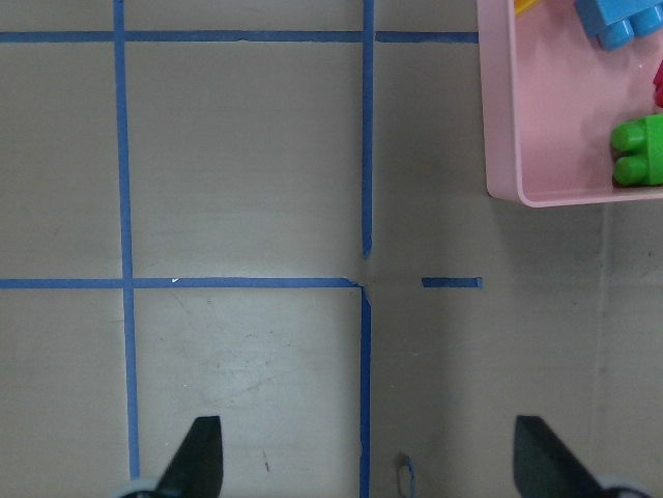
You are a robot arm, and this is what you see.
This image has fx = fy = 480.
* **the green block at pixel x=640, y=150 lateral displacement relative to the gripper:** right by 27.0 centimeters
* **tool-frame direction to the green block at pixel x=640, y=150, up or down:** up
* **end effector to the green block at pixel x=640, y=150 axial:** 30.3 centimeters
